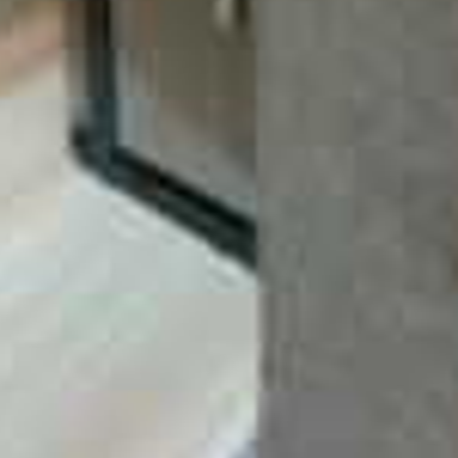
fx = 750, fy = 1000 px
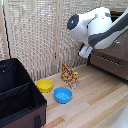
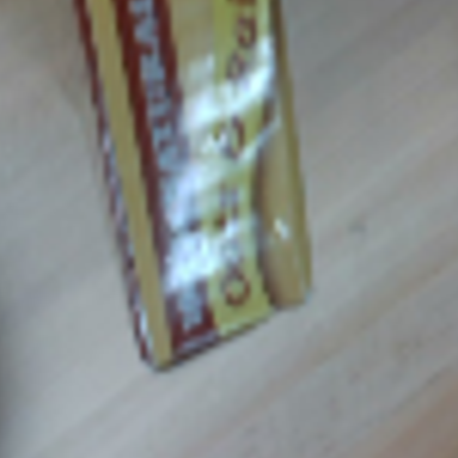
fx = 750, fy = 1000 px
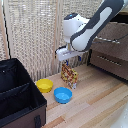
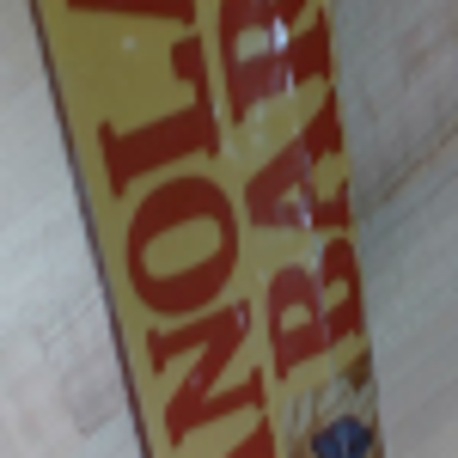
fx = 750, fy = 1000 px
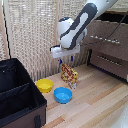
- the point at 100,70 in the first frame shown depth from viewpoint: 42 centimetres
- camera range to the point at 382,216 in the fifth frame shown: 24 centimetres
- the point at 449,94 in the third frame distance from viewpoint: 28 centimetres
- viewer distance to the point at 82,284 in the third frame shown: 27 centimetres
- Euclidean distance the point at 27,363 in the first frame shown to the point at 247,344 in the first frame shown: 28 centimetres
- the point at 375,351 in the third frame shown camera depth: 31 centimetres
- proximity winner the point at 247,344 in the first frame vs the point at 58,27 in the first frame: the point at 58,27 in the first frame
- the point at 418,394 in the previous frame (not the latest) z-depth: 27 centimetres
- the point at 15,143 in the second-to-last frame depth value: 20 centimetres
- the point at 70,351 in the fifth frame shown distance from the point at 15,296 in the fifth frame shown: 2 centimetres
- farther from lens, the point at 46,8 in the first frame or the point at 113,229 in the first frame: the point at 113,229 in the first frame
